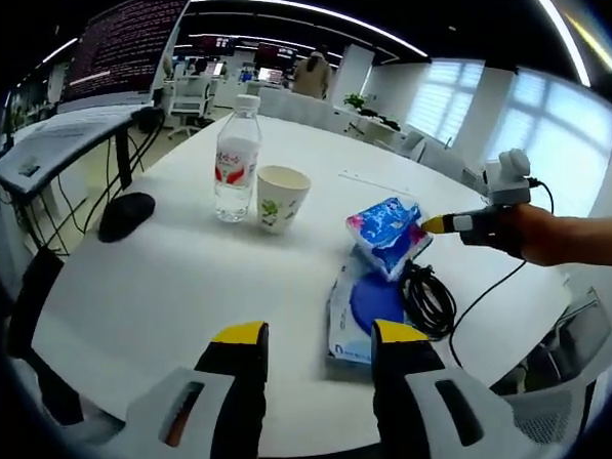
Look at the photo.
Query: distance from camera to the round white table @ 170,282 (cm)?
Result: 19.7 cm.
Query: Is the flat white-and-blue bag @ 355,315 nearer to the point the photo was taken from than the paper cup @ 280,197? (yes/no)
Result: Yes.
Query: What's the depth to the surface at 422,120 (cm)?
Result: 333.1 cm.
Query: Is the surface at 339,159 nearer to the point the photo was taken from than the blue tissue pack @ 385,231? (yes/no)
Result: No.
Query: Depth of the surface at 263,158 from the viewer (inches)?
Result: 20.7 in.
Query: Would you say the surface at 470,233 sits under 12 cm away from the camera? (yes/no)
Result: No.
